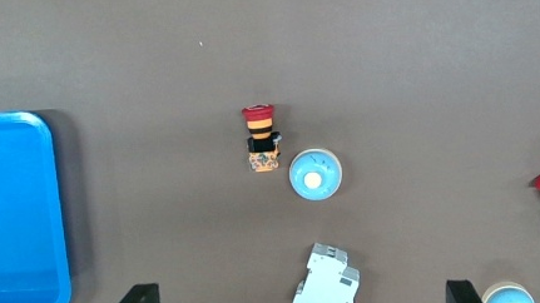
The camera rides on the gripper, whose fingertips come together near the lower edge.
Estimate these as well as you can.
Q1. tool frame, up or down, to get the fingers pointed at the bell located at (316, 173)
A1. down

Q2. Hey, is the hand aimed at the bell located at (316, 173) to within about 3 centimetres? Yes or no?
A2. no

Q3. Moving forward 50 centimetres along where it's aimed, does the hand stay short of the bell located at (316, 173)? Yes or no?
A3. no

